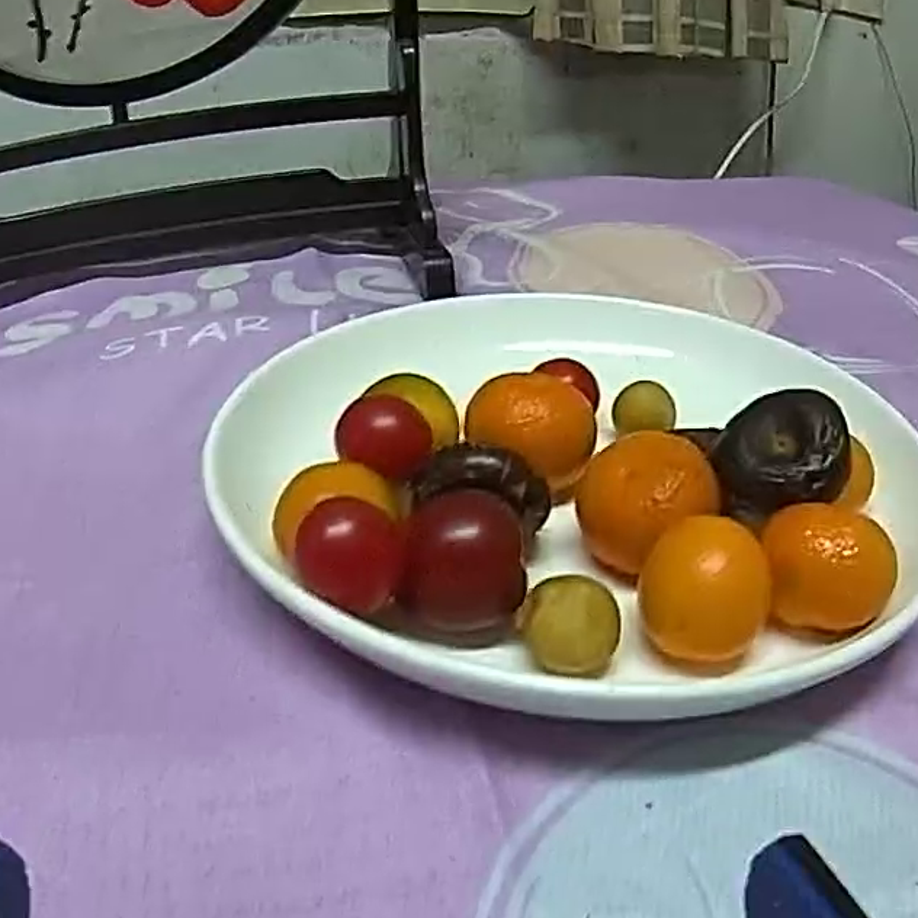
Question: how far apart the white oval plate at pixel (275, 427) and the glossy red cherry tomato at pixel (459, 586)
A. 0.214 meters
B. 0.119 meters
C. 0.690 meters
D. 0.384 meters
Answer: B

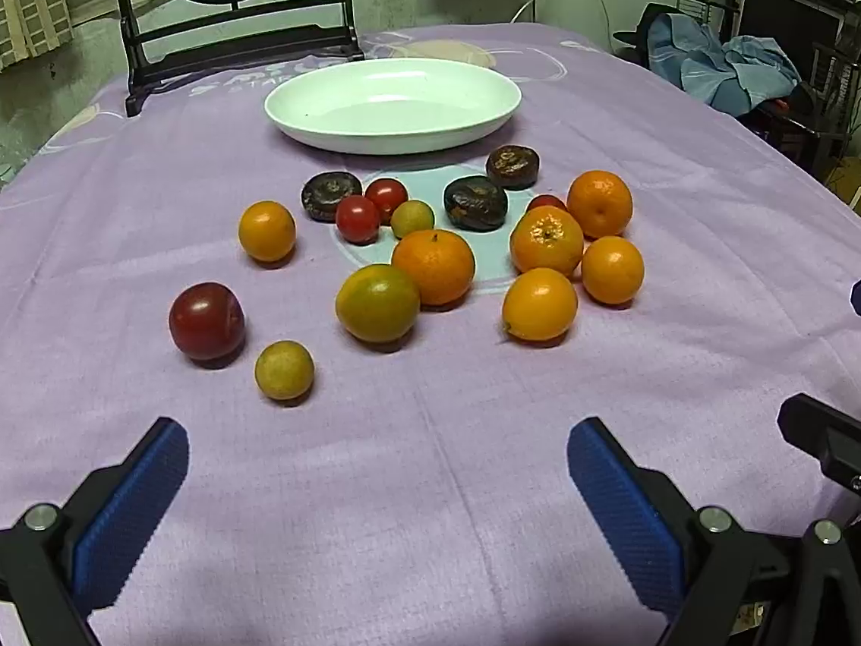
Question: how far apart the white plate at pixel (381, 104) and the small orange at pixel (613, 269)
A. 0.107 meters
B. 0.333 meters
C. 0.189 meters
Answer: B

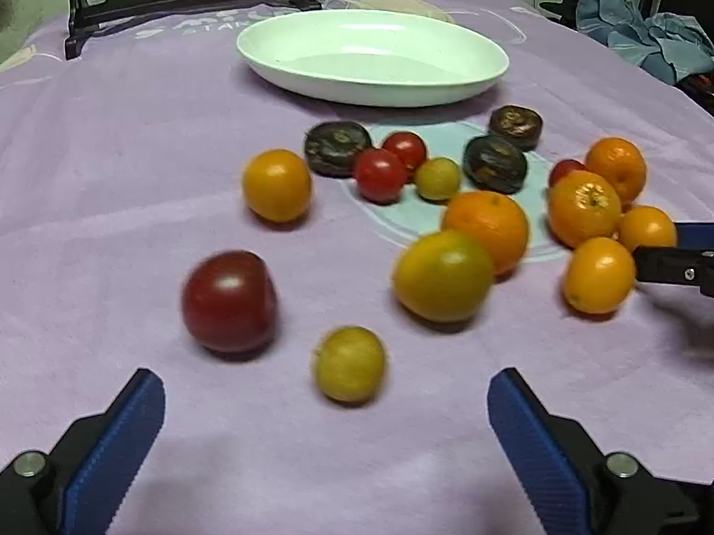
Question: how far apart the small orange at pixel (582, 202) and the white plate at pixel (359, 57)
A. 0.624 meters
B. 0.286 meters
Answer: B

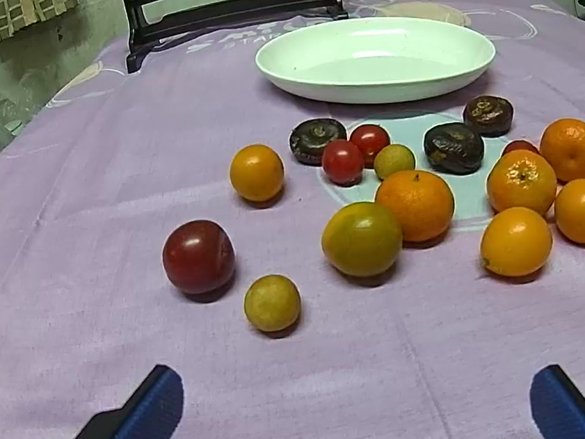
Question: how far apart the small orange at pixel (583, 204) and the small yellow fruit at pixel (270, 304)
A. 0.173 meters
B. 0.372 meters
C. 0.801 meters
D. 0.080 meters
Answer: A

